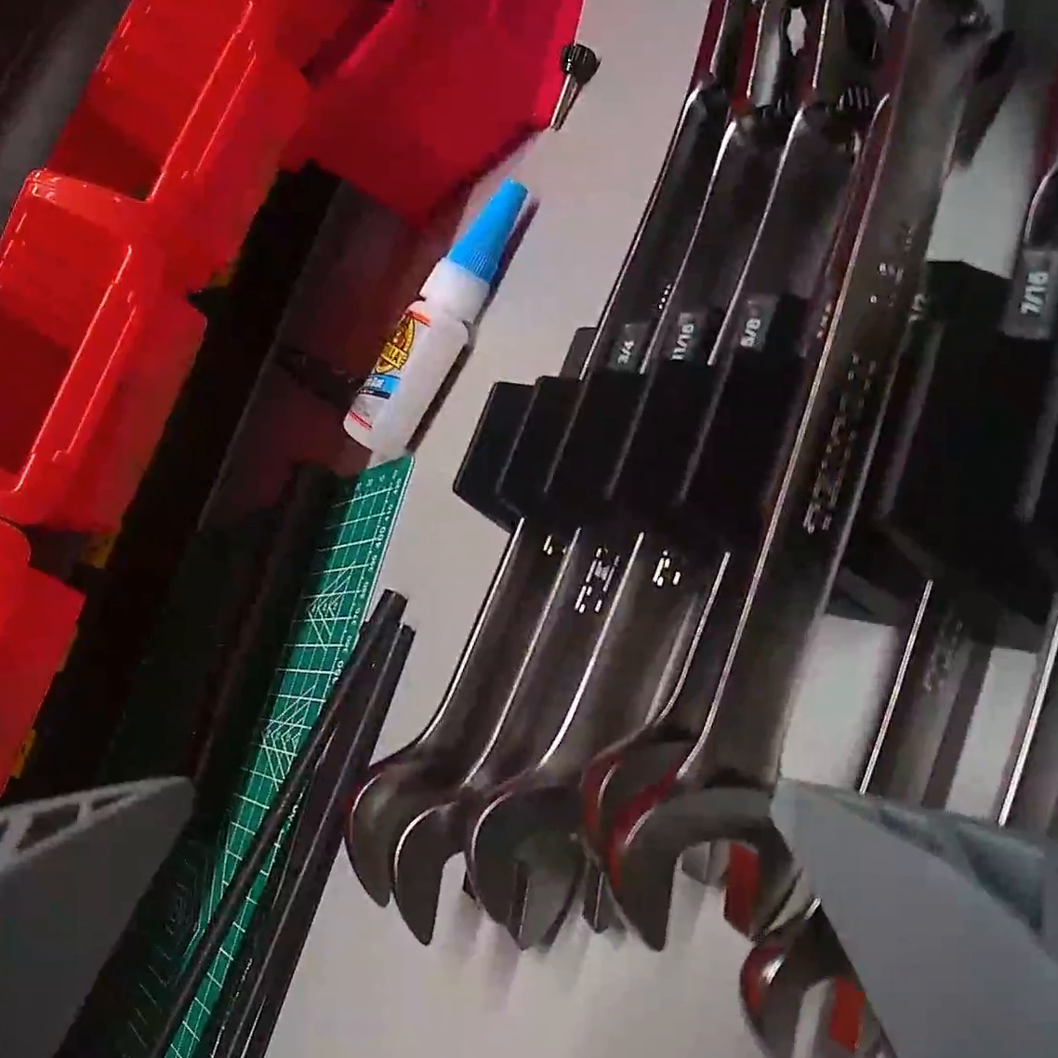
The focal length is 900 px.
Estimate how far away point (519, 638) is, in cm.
19.0
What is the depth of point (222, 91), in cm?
29.9
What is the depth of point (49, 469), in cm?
27.1
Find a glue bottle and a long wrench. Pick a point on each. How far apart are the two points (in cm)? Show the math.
Glue bottle: at (433, 330), depth ~ 31.6 cm
Long wrench: at (714, 798), depth ~ 12.8 cm
Gap in the image plane ~ 12.3 cm
Depth gap = 31.6 - 12.8 = 18.8 cm
Straight-line distance = sqrt(gap in the image plane**2 + depth gap**2) = sqrt(12.3**2 + 18.8**2) = 22.5 cm
